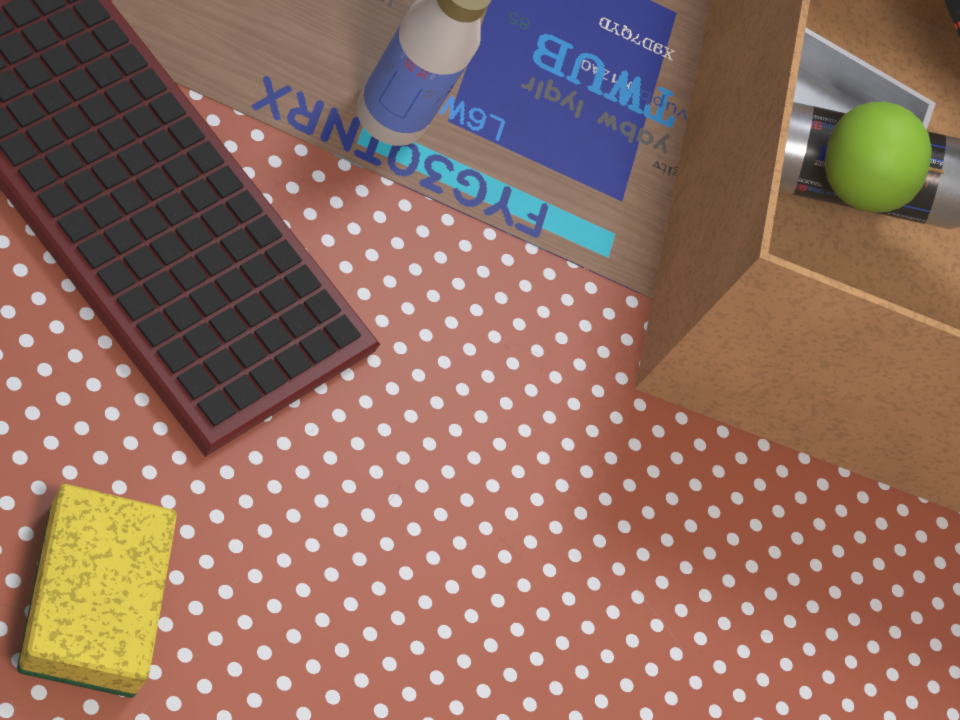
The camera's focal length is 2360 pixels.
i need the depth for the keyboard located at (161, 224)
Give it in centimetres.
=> 136 centimeters
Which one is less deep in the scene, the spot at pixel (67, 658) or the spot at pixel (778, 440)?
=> the spot at pixel (67, 658)
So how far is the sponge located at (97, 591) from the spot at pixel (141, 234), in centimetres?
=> 23 centimeters
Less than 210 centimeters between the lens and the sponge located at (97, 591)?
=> yes
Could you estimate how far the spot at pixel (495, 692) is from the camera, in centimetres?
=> 132 centimeters
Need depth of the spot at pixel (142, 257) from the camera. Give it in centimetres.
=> 134 centimeters
